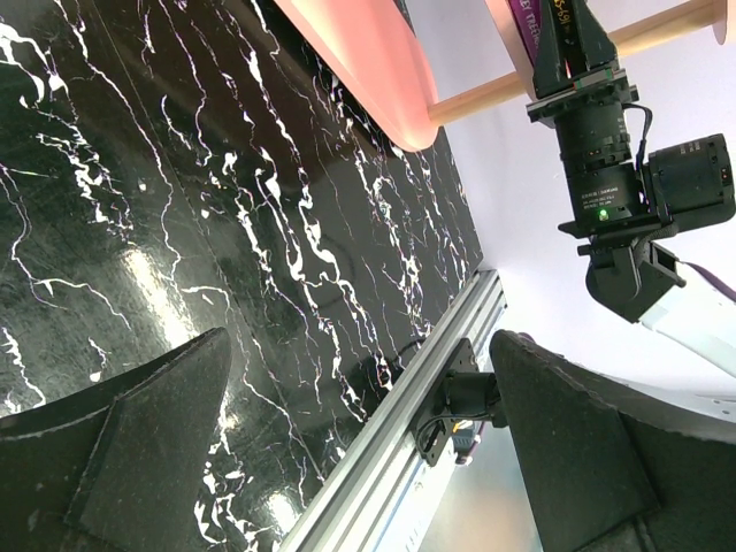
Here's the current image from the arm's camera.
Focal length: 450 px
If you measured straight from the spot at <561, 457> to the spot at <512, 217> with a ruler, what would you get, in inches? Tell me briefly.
Roughly 28.2 inches.
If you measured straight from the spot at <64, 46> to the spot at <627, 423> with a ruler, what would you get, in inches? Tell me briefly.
Roughly 13.6 inches.
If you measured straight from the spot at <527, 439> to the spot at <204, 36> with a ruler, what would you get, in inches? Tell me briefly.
Roughly 15.0 inches.
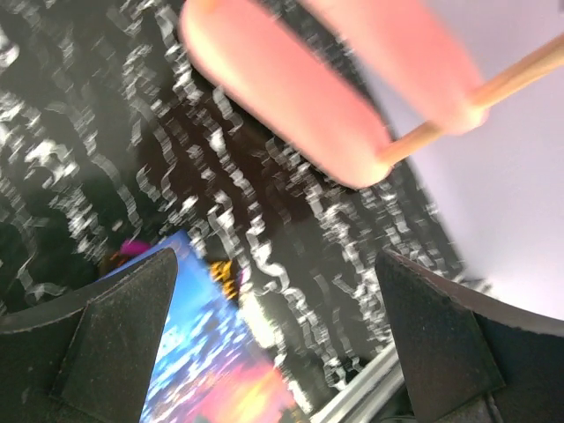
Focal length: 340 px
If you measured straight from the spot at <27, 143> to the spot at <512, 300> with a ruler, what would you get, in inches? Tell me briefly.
Roughly 31.4 inches.
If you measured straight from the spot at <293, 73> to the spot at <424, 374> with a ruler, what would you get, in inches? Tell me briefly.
Roughly 19.8 inches.
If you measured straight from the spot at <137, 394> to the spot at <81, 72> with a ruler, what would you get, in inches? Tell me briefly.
Roughly 15.6 inches.
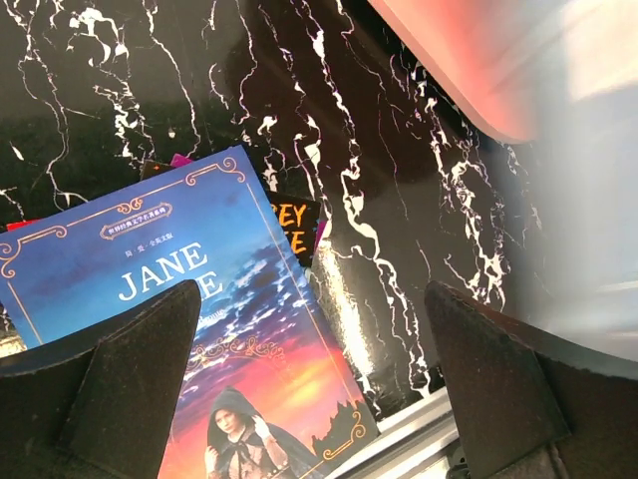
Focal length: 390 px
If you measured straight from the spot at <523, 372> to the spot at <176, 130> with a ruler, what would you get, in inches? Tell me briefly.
Roughly 11.8 inches.
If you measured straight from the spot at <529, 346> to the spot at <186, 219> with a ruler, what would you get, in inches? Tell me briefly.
Roughly 7.4 inches.
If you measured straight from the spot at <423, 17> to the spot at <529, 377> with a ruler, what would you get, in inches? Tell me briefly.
Roughly 16.1 inches.
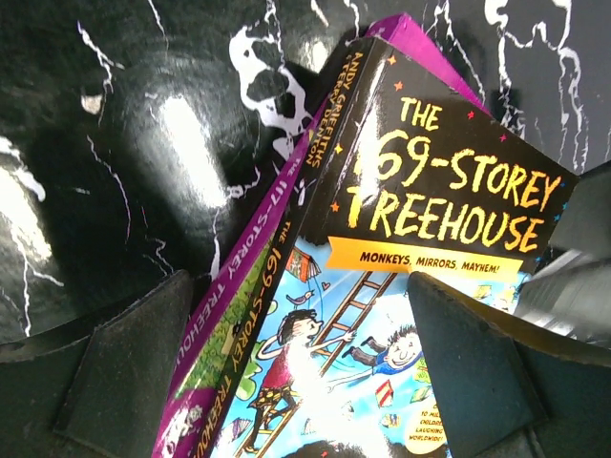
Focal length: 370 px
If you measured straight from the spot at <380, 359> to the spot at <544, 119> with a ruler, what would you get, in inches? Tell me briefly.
Roughly 7.0 inches.
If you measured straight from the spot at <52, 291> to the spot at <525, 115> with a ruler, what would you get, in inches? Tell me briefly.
Roughly 9.8 inches.
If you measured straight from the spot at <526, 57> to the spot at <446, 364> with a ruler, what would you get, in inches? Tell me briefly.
Roughly 7.0 inches.
